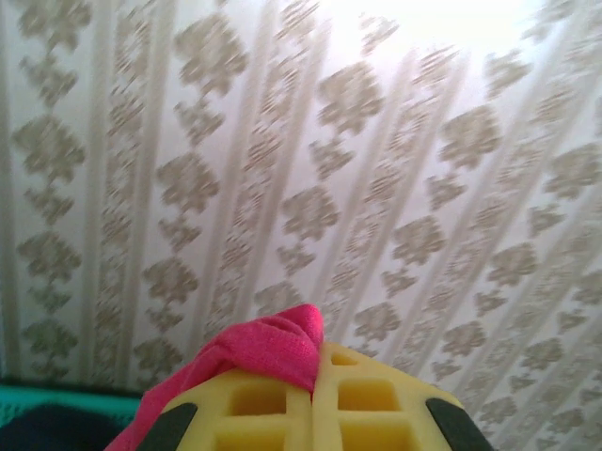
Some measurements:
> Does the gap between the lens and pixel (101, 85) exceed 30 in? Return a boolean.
false
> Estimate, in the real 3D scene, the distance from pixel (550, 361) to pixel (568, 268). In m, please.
Approximately 0.180 m.
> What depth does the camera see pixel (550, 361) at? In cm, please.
I'd estimate 57.2 cm.
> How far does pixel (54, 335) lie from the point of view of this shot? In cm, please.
Estimated at 48.7 cm.
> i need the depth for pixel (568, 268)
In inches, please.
Maybe 19.2 in.
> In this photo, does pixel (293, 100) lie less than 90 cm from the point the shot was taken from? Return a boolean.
true
